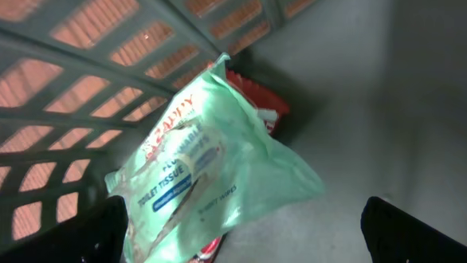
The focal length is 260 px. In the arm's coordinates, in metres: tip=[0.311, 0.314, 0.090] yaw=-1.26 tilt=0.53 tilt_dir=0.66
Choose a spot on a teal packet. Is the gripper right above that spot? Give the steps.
Teal packet: at (209, 174)
Where the gripper would land: (243, 207)
Gap right in the image ≈ -0.014 m
Gap up in the image ≈ 0.011 m
Image right, in the arm's axes = (cos(yaw), sin(yaw)) = (cos(-1.26), sin(-1.26)) = (0.306, -0.952)
Image up, in the arm's axes = (-sin(yaw), cos(yaw)) = (0.952, 0.306)
Move = gap right × image right + gap up × image up = -0.014 × (0.306, -0.952) + 0.011 × (0.952, 0.306) = (0.006, 0.017) m
Goal = tip + move = (0.311, 0.314) + (0.006, 0.017) = (0.317, 0.331) m
Distance to move = √(0.006² + 0.017²) = 0.018 m
Lined up (within 0.02 m)? 0.018 < 0.02, so yes
